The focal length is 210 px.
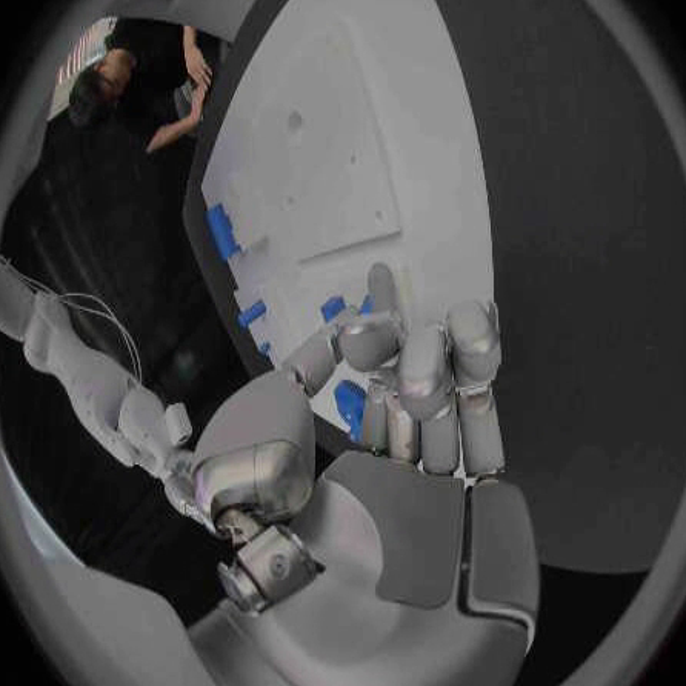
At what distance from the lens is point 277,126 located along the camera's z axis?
128 millimetres

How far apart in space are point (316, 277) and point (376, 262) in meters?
0.064

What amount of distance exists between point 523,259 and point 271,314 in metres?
0.274

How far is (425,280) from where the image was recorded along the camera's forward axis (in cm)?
12.1

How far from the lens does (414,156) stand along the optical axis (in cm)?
9.0

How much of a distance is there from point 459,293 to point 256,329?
12.58 inches

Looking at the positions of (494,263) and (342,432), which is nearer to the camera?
(494,263)

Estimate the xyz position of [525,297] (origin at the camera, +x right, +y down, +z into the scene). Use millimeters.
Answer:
(101, -20, 88)

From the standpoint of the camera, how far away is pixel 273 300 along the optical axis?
0.256 metres

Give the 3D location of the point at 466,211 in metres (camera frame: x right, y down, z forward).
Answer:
(0.063, -0.054, 0.087)

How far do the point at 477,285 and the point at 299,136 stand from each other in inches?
5.67

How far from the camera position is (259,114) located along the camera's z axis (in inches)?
5.24

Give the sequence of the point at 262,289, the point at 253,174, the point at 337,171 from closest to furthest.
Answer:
1. the point at 337,171
2. the point at 253,174
3. the point at 262,289

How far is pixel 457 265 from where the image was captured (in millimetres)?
103

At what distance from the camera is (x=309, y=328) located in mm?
228

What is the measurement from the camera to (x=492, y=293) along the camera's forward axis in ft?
0.314

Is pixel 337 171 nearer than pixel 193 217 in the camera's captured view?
Yes

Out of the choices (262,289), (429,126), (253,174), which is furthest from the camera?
(262,289)

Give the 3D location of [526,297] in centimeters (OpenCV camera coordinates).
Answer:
(10.2, -2.0, 8.7)

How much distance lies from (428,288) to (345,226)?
64 millimetres

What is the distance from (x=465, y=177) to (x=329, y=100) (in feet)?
0.290

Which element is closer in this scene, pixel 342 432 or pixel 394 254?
pixel 394 254

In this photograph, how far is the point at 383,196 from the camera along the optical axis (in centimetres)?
10.6
